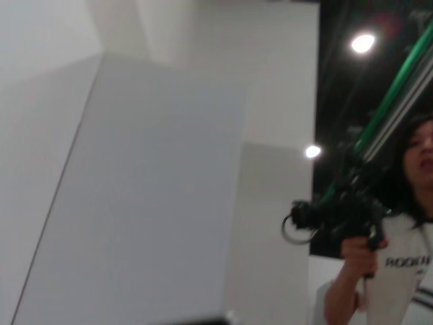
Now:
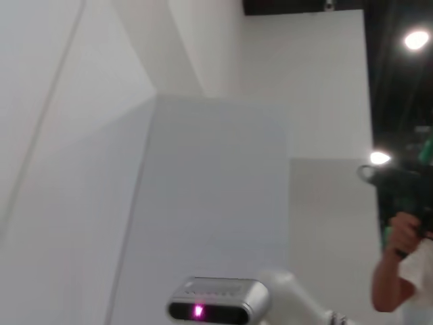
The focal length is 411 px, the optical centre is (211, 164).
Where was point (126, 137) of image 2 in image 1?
[64, 95]
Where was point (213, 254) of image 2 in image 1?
[152, 235]
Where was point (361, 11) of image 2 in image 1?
[317, 5]
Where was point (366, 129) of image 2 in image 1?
[310, 123]
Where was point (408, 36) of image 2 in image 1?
[355, 39]
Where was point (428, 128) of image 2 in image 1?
[361, 129]
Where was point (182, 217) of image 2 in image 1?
[121, 191]
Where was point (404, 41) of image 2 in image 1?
[351, 44]
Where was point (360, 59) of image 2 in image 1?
[311, 53]
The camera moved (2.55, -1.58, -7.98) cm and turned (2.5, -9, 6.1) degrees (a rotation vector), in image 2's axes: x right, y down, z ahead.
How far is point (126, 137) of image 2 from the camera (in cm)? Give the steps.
In image 1: (64, 95)
Lens distortion: small
With the camera's turn undone = (64, 95) rotated by (-2.5, 9, -6.1) degrees = (129, 128)
Disparity in y = 128 - 137 = -9 px, too small to triangulate
Depth ≈ 98.7 cm
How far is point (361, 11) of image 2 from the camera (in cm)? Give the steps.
In image 1: (317, 5)
Lens distortion: small
With the camera's turn undone = (317, 5) rotated by (-2.5, 9, -6.1) degrees = (369, 4)
Disparity in x = 369 - 361 = 8 px, too small to triangulate
Depth ≈ 262.5 cm
